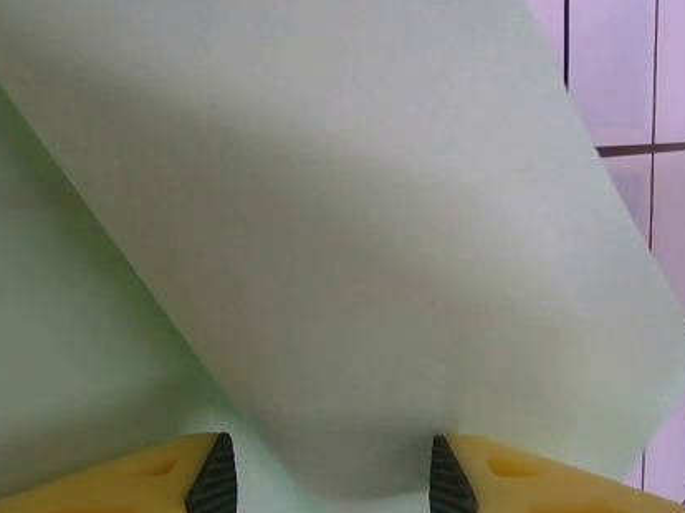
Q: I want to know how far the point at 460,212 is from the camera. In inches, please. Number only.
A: 3.7
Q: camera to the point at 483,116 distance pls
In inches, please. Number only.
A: 3.7
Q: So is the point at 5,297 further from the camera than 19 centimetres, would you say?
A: No.
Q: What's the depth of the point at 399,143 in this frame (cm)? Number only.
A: 8.7
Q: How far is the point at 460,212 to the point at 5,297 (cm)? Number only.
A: 6.1
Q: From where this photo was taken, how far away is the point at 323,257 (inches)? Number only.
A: 3.4
